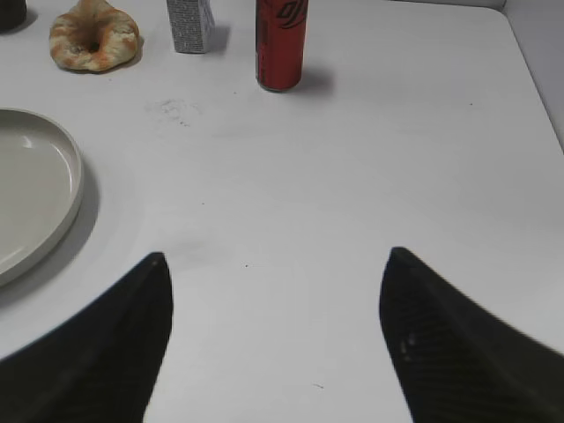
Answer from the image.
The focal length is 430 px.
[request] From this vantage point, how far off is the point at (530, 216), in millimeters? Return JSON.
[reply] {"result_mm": 402}
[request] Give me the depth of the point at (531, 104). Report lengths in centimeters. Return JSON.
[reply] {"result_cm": 50.4}
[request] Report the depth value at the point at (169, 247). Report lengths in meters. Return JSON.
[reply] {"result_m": 0.399}
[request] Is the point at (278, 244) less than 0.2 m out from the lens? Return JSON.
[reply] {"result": false}
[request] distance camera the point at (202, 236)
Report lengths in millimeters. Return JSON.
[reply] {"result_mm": 405}
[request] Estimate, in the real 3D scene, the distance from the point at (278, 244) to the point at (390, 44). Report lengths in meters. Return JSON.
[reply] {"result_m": 0.350}
